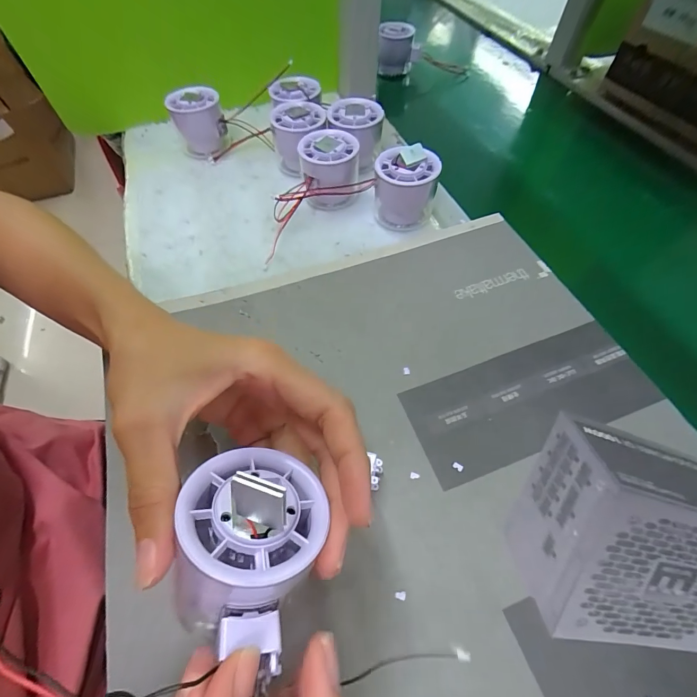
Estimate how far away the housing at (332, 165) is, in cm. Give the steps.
Opposite edges: (328, 128), (328, 210)
Real size ≈ 8.2 cm
Apparent size = 210 − 128 = 82 px
Focal length ≈ 360 px
Depth = focal length × real size ÷ apparent size = 360 × 8.2 ÷ 82 = 36.0 cm
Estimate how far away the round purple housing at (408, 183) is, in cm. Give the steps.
Opposite edges: (407, 145), (407, 230)
Real size ≈ 8.0 cm
Apparent size = 230 − 145 = 85 px
Depth = focal length × real size ÷ apparent size = 360 × 8.0 ÷ 85 = 33.9 cm
